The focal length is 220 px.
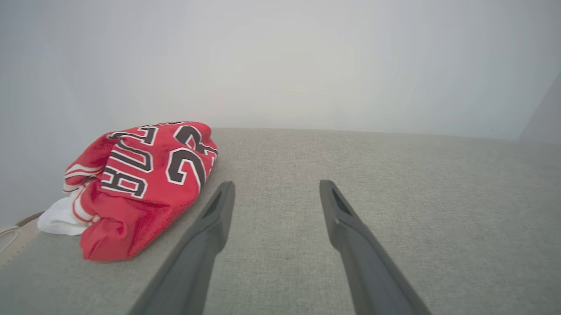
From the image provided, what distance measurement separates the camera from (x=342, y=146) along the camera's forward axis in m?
0.36

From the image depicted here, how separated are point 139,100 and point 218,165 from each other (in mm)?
437

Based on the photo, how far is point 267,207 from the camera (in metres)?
0.25

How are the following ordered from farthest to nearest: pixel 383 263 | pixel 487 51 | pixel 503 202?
pixel 487 51 → pixel 503 202 → pixel 383 263

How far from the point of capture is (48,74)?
1.855ft

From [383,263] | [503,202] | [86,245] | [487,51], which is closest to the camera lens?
[383,263]

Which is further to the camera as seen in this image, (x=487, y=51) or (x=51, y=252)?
(x=487, y=51)

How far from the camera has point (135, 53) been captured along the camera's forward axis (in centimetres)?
53.5

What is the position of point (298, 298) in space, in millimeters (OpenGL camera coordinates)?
(16, -121, -175)

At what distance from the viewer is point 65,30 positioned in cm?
50.8

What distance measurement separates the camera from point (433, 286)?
6.98 inches

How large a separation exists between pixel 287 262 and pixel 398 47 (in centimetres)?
54.2

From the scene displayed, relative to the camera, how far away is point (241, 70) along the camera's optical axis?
0.55m

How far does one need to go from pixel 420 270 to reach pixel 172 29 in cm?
63.3

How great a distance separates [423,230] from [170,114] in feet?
2.09

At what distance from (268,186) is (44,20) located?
0.71 meters

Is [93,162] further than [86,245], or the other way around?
[93,162]

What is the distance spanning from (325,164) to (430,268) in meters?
0.17

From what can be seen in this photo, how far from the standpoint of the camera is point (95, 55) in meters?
0.54

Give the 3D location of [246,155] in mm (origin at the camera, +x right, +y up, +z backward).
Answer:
(-53, -7, -349)

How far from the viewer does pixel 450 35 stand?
0.49 meters

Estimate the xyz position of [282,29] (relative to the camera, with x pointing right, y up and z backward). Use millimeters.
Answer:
(8, 282, -497)

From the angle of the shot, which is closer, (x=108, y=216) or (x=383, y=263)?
(x=383, y=263)
